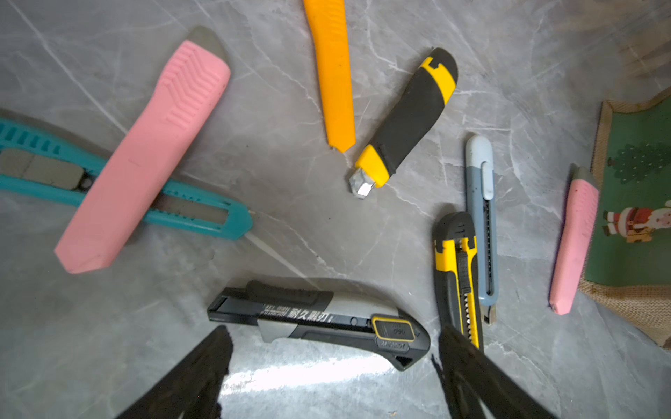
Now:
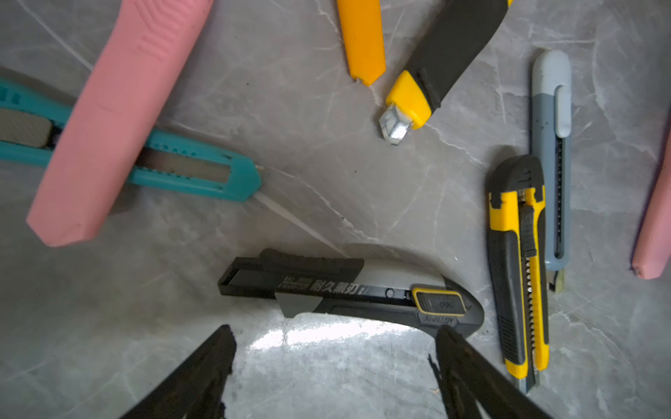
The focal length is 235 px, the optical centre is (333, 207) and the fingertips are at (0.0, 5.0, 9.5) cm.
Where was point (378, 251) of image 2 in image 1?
[346, 285]
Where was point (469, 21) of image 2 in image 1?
[417, 112]
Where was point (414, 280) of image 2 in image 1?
[374, 311]
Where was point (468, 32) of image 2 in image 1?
[416, 120]
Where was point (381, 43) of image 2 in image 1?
[352, 122]
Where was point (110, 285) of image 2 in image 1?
[109, 310]
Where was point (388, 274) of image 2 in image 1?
[353, 305]
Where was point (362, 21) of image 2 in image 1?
[338, 107]
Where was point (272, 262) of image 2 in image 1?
[257, 292]
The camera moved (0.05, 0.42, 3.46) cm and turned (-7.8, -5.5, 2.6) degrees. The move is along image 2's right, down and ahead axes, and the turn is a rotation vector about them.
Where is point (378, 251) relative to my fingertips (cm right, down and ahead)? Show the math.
Same point in image 1: (346, 285)
Lens distortion: small
With the camera's turn undone = (346, 285) rotated by (7.8, 5.5, -2.6) degrees = (371, 250)
Shift in x = 371 - 378 = -7 px, too small to triangulate
Depth by eye ≈ 15.3 cm
Right of the camera ≈ 2.9 cm
Down from the camera ≈ 2.7 cm
From the fingertips = (right, down, depth) - fingertips = (2.9, 2.7, 15.3) - (0.0, 5.0, 9.5) = (2.9, -2.3, 5.8) cm
Is that point where the fingertips would close? no
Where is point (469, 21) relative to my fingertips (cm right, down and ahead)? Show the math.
Same point in image 1: (417, 112)
Lens distortion: small
With the camera's turn undone = (417, 112) rotated by (7.8, 5.5, -2.6) degrees = (445, 63)
Shift in y = 63 - 21 = 42 px
Pixels from centre = 63 - 207 = -144 px
Depth = (focal length * move down - pixels from centre * move ahead) / shift = (235 * 0.42 - (-144) * 3.46) / 42 = (98.7 - (-498.24)) / 42 = 596.94 / 42 = 14.2 cm
Right of the camera ≈ 8.2 cm
Down from the camera ≈ -10.6 cm
From the fingertips = (right, down, depth) - fingertips = (8.2, -10.6, 14.2) - (0.0, 5.0, 9.5) = (8.2, -15.6, 4.7) cm
Is that point where the fingertips would close? no
